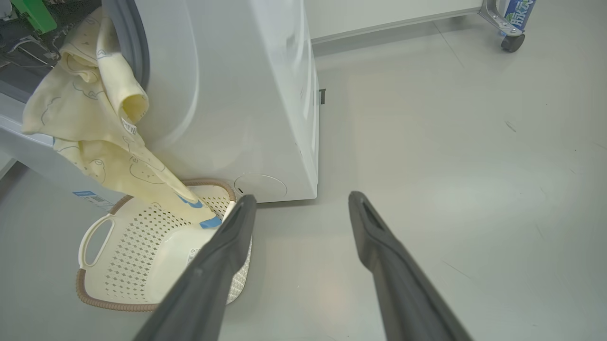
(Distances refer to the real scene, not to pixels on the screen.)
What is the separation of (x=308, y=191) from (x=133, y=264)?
1.393 feet

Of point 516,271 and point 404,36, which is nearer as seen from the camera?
point 516,271

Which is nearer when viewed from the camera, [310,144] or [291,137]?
[291,137]

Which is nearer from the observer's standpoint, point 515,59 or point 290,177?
point 290,177

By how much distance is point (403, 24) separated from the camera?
0.794m

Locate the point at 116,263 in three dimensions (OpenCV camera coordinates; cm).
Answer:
(-39.2, 20.1, 47.1)

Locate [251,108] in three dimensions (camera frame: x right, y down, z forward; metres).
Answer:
(-0.072, -0.081, 0.318)

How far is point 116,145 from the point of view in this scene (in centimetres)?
36.3

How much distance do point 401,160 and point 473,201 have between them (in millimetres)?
165

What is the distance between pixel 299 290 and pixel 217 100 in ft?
1.168

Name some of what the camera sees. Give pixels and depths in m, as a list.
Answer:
- washing machine (237, 94): 0.302 m
- basket (118, 237): 0.481 m

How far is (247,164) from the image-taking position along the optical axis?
42.0 centimetres

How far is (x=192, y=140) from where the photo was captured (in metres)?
0.376

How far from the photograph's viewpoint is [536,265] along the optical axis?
368mm

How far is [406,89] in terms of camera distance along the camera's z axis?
0.699 meters

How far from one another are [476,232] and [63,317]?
0.905m

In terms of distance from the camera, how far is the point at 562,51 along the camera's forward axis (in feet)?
2.145

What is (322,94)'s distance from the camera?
2.498 ft
